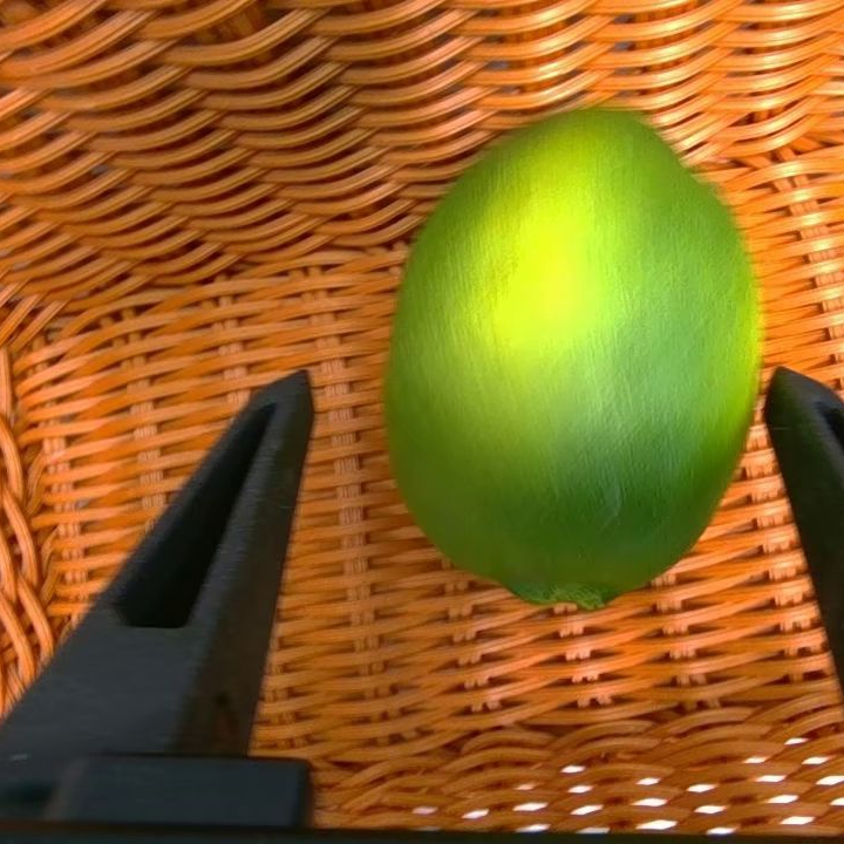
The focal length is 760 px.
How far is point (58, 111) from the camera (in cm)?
13.4
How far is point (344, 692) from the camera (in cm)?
18.3
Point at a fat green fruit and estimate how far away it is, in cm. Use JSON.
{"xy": [576, 361], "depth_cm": 12.1}
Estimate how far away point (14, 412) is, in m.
0.192
